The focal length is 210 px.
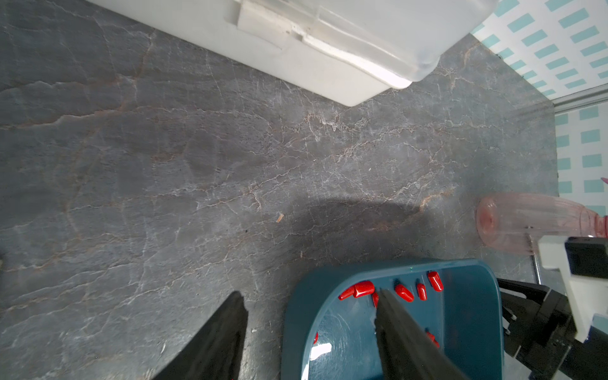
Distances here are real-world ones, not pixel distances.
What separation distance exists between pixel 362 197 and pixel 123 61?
23.3 cm

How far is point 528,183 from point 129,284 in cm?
65.7

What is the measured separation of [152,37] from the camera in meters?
0.16

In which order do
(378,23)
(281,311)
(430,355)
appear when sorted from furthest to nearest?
(281,311), (378,23), (430,355)

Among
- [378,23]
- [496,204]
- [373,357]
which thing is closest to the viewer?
[378,23]

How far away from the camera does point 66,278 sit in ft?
0.43

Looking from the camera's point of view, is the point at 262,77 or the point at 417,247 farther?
the point at 417,247

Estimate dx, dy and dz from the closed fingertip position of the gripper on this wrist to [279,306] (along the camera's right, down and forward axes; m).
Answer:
(-0.024, 0.051, 0.094)

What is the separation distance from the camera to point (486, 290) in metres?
0.24

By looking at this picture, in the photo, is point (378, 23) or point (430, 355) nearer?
point (430, 355)

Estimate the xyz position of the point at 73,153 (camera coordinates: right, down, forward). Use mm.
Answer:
(-149, -19, 136)

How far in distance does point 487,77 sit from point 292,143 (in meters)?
0.43

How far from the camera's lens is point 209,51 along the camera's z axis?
177mm

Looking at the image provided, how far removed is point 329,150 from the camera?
0.22 metres

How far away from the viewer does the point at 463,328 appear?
0.855 feet

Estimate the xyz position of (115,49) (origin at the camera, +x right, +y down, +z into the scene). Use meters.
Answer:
(-0.134, -0.089, 0.149)

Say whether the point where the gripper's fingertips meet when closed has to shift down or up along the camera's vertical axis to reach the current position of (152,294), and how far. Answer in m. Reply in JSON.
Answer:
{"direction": "down", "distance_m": 0.022}

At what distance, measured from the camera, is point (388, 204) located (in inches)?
10.10

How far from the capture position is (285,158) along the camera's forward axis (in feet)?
0.66

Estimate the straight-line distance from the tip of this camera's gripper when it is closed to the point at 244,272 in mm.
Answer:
99

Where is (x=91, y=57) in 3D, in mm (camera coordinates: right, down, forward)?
(-145, -80, 143)

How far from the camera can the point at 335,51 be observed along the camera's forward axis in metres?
0.15

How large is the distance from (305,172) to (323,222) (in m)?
0.05

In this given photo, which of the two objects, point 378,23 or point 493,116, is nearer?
point 378,23

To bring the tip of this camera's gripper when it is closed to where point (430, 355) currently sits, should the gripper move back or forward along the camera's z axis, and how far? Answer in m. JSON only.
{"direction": "back", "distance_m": 0.035}

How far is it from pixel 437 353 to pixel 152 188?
0.591 feet

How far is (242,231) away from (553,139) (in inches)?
30.14
